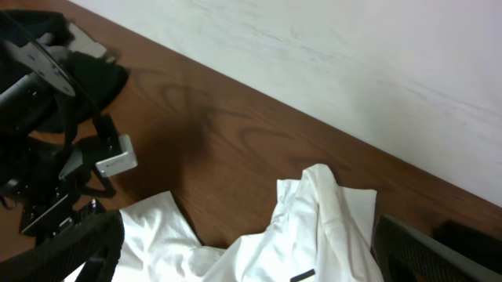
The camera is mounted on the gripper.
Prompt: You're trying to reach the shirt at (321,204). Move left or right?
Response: Right

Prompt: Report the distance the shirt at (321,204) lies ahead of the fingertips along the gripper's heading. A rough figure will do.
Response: Around 9 in

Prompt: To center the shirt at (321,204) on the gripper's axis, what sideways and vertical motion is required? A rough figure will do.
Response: Right 4 in / down 6 in

